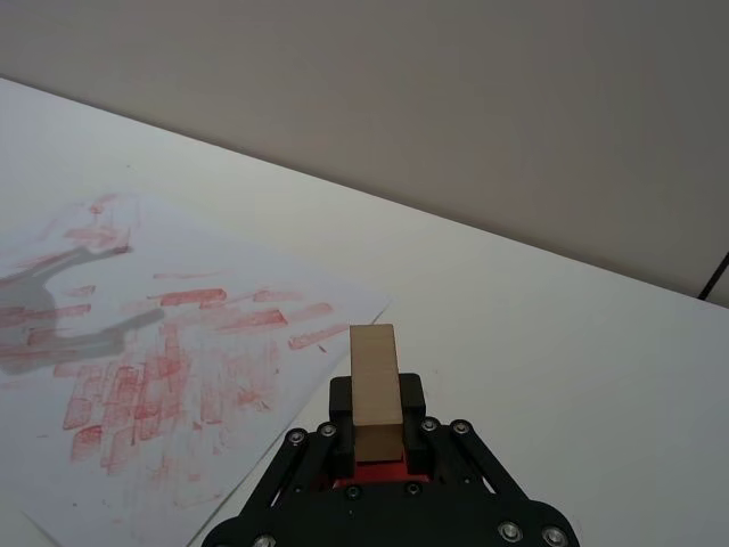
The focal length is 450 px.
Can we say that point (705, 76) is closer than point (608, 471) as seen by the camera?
No

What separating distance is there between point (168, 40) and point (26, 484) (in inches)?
17.71

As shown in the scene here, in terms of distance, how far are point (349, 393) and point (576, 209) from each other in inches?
11.40

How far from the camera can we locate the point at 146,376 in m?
0.253

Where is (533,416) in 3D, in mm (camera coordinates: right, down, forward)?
(93, 80, 249)

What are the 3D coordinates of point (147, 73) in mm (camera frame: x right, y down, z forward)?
(-256, -233, 517)

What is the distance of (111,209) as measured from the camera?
1.282ft

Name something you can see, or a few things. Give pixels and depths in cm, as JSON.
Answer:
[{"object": "stamp", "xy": [376, 372], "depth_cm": 16.1}]

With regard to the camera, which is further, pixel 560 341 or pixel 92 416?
pixel 560 341

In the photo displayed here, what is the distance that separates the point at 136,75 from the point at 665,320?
1.952ft

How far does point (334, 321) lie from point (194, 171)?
260mm

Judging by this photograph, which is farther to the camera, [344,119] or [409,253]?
[344,119]

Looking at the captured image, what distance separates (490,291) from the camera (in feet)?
1.087

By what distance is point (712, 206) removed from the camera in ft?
1.056

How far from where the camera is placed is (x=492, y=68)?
1.135 ft

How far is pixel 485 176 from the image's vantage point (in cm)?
38.8

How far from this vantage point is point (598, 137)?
334mm

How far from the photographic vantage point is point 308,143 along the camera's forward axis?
458 millimetres
